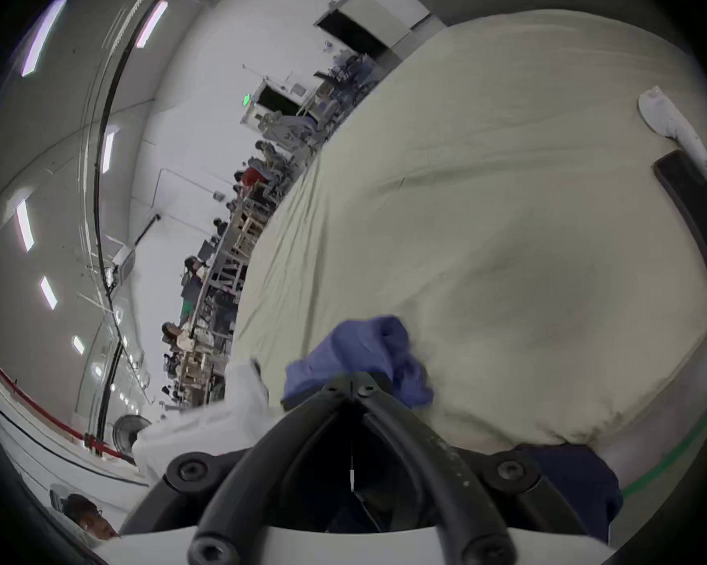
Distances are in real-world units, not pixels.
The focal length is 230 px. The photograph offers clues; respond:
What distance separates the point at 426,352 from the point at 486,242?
153mm

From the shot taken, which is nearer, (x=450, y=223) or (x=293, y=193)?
(x=450, y=223)

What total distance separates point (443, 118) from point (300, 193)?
2.724ft

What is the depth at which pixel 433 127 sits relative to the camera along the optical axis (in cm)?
40.7

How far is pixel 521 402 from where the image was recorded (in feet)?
0.51

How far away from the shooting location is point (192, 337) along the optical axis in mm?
2114

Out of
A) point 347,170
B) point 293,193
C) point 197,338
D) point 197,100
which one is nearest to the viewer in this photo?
point 347,170

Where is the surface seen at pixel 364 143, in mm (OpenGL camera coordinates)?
(35, 465, -681)

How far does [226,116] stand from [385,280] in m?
7.62

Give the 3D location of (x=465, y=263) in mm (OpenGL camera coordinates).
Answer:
(138, 23, -261)

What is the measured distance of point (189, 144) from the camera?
5.17 meters

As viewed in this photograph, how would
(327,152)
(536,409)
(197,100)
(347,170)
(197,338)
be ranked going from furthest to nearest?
(197,100), (197,338), (327,152), (347,170), (536,409)

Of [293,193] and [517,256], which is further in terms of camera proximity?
[293,193]

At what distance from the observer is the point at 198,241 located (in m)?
7.92

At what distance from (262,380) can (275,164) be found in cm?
534.4

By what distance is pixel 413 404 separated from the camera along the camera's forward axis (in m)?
0.23

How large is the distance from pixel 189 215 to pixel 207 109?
13.278 feet

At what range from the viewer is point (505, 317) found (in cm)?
20.0

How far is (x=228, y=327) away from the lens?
253.4cm

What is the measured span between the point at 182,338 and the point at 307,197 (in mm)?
2484

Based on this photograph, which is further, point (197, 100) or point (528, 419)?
point (197, 100)

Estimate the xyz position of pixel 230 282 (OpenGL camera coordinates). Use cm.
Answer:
(-107.3, -0.9, -181.9)

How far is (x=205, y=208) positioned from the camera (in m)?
6.99
